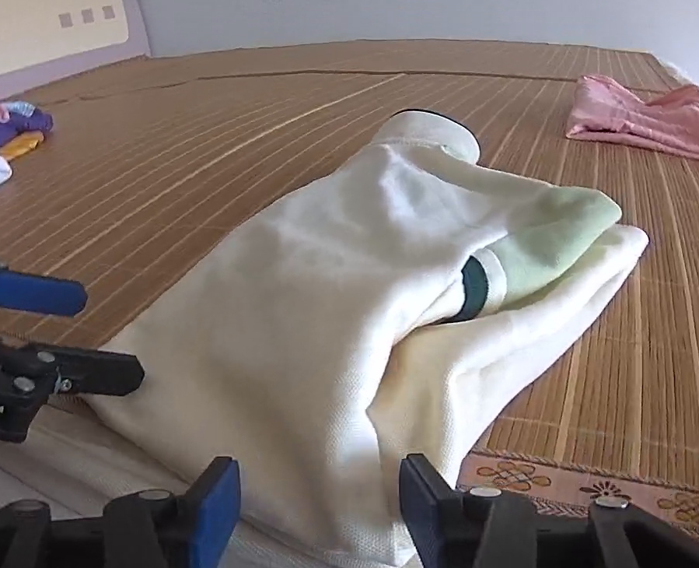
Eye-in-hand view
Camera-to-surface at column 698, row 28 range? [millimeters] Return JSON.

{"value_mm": 1452}

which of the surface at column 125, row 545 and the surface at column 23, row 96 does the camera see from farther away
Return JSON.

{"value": "surface at column 23, row 96"}

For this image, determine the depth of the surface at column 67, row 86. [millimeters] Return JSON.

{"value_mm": 1627}

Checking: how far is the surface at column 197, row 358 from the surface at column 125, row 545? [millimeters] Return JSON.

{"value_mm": 157}

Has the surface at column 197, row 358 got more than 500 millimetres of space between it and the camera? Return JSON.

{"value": false}

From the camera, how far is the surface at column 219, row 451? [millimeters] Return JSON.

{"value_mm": 182}

